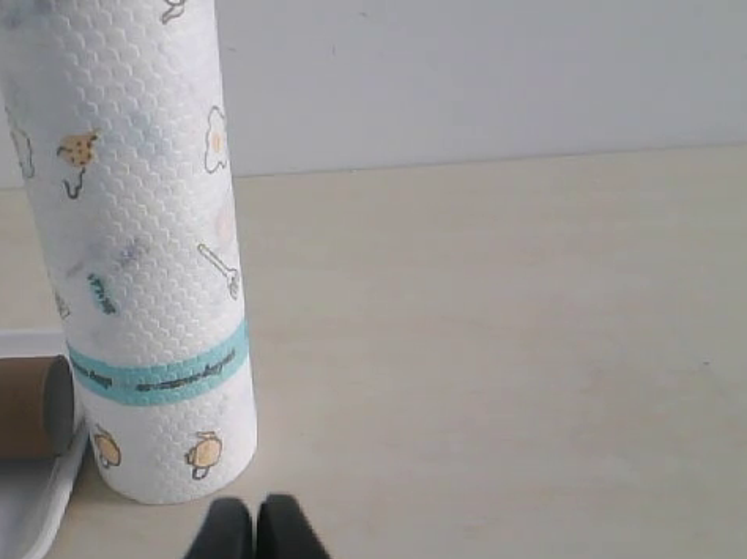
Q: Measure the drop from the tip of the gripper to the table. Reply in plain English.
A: I'd estimate 16.8 cm.
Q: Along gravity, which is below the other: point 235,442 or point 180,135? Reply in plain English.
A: It's point 235,442.
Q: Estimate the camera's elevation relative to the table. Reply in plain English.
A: The camera is at 26.2 cm.
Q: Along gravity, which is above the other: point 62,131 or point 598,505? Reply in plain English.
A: It's point 62,131.
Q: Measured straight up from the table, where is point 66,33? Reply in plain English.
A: It's 20.9 cm up.
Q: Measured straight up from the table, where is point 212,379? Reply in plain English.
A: It's 6.3 cm up.
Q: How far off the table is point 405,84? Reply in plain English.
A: Its height is 6.8 cm.
